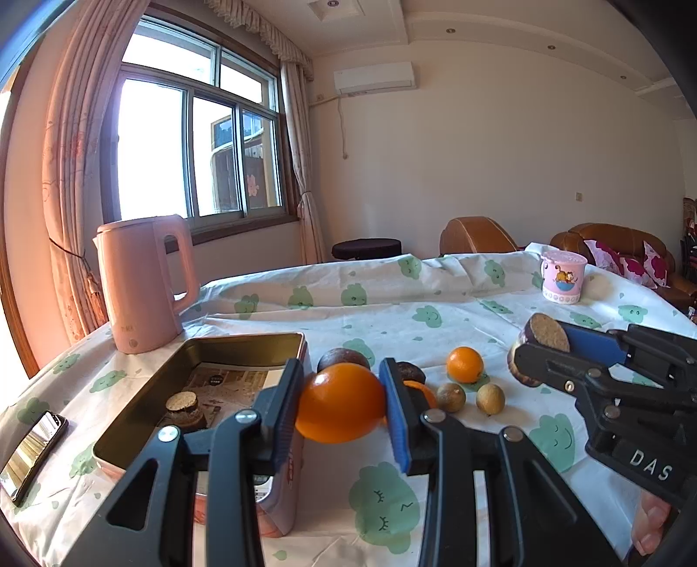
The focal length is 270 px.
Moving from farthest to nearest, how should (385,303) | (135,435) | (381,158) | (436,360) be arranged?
(381,158) → (385,303) → (436,360) → (135,435)

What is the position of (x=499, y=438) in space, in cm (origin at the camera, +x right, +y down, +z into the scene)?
(4.9, 4.3, 6.3)

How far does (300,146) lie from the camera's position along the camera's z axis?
2102 millimetres

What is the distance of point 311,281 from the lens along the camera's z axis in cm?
47.5

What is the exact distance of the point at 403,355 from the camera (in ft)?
0.980

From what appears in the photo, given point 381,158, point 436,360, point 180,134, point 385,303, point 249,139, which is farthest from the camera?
point 381,158

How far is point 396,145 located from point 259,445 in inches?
107.01

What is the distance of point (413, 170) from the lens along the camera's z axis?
7.529ft

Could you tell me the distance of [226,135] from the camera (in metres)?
1.557

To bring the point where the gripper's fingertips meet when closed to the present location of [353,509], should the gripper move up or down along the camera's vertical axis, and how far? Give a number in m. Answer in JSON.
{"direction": "down", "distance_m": 0.099}

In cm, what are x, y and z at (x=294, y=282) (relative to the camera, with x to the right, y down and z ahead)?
(-8.4, -2.9, 47.6)

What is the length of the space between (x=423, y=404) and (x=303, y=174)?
2465 mm

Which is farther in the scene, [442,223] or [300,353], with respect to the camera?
[442,223]

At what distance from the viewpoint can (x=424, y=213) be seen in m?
2.413

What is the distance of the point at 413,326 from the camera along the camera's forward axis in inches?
14.63

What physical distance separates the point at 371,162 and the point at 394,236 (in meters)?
0.779

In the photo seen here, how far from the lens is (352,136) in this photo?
7.613ft

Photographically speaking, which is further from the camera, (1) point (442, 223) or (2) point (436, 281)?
(1) point (442, 223)

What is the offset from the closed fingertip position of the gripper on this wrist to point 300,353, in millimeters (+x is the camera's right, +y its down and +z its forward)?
(-37, 16, 108)

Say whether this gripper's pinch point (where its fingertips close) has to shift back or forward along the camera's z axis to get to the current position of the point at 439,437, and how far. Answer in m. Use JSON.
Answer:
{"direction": "back", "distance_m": 0.063}

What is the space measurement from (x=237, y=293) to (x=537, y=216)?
2810 millimetres

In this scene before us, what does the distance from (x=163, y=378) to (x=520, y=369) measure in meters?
0.301

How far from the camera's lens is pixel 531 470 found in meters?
0.048

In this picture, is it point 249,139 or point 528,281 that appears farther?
point 249,139

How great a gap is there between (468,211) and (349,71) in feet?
6.118

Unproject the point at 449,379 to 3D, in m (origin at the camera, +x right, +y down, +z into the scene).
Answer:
(0.111, 0.082, 0.247)

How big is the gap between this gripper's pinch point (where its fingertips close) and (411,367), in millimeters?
134
